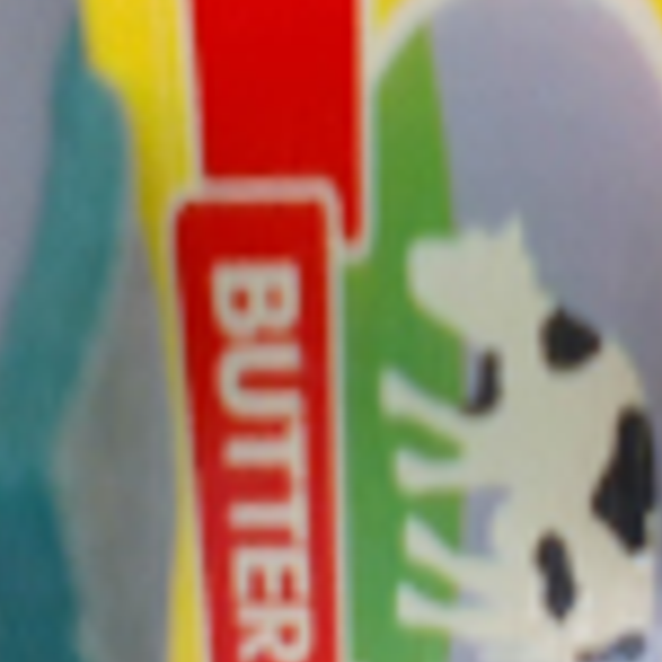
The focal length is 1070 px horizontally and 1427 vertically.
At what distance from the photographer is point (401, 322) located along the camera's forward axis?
75mm

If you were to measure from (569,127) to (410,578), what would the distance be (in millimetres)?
29

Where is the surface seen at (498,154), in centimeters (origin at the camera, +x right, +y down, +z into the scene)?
(1.1, -0.9, 7.0)

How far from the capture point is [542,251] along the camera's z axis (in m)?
0.073

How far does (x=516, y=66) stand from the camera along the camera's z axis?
0.224ft

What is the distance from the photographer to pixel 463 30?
0.067 metres

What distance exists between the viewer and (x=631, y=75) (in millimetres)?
68

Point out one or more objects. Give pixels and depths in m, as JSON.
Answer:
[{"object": "butter", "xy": [445, 304], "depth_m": 0.074}]

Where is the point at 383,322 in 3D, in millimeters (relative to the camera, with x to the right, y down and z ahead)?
(4, 0, 75)

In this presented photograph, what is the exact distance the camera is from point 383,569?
0.082 meters

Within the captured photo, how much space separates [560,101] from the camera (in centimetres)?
6.9

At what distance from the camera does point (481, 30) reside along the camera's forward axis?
6.7cm
